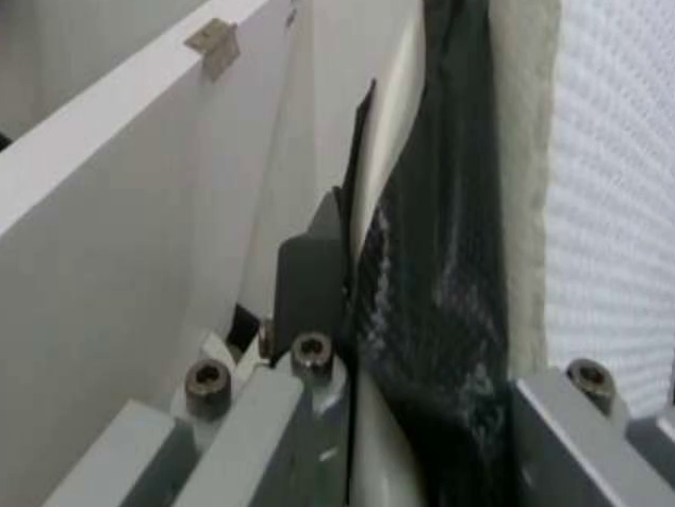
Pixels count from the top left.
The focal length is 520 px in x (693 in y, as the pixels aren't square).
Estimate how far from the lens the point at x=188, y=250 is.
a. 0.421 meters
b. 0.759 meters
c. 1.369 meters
a
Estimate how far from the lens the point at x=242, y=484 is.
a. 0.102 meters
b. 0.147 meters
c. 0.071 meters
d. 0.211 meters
c
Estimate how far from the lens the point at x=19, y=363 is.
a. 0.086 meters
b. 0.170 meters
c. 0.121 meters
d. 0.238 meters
d
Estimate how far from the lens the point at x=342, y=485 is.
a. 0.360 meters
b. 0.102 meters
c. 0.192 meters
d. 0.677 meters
b
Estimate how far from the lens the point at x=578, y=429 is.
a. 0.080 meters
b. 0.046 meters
a
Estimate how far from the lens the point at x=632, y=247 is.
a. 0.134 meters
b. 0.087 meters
a
